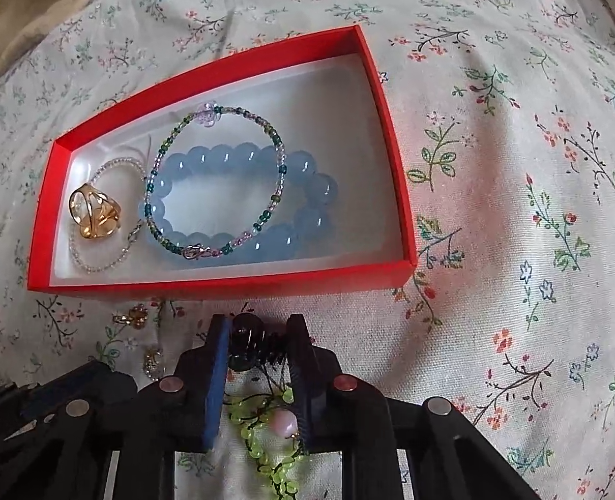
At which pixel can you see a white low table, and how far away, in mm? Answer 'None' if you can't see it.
None
